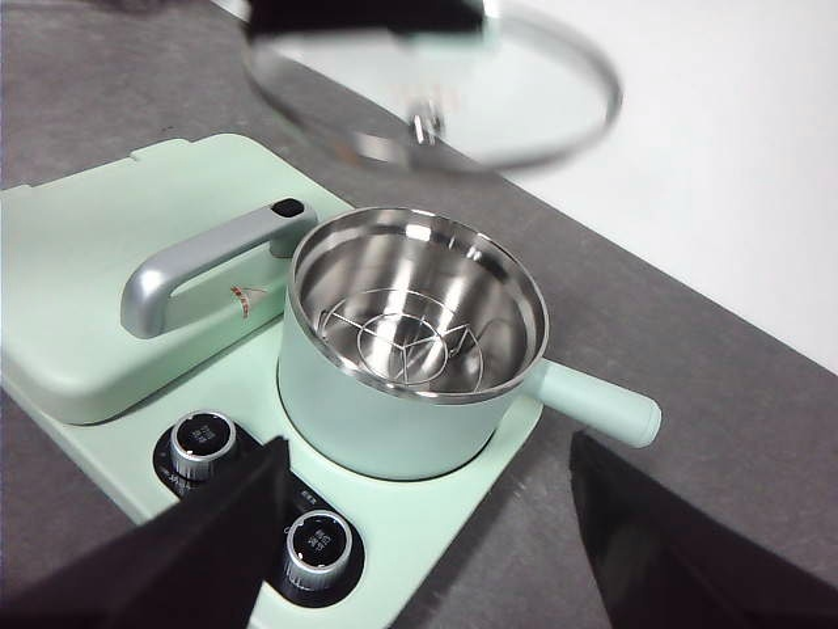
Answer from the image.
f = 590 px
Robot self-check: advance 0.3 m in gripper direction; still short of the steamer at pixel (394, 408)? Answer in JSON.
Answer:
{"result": false}
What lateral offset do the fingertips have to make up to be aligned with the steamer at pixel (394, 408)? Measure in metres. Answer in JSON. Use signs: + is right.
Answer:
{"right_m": -0.02}
